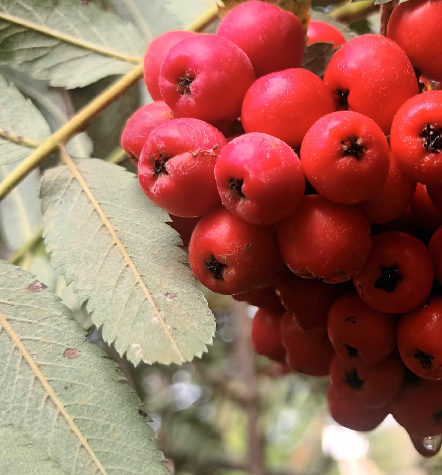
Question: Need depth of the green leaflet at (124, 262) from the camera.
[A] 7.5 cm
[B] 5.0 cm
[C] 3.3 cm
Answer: A

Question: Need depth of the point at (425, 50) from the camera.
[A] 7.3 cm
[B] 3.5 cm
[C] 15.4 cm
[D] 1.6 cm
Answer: A

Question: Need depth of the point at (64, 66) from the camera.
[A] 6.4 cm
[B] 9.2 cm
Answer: B

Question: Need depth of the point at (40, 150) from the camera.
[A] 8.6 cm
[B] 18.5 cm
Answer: A

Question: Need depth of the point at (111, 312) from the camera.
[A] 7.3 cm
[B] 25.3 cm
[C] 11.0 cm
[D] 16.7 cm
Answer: A

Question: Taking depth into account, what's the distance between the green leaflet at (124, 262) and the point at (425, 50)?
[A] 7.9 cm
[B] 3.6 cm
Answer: B

